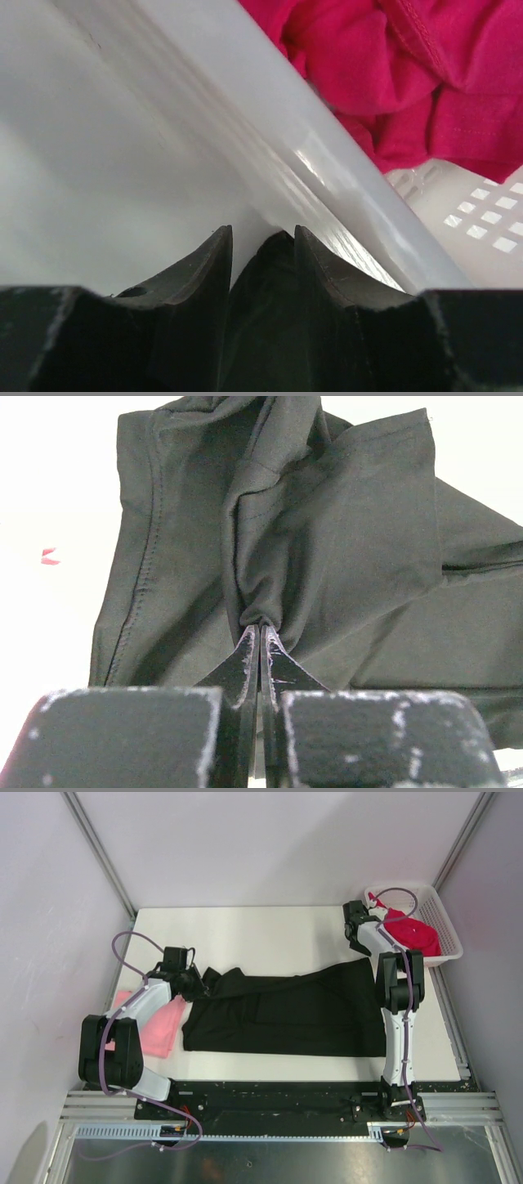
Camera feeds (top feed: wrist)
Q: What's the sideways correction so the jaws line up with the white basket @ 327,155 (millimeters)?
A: Right 14 millimeters.
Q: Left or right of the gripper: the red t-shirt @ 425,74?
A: Right.
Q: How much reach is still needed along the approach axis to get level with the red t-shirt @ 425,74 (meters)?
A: 0.049 meters.
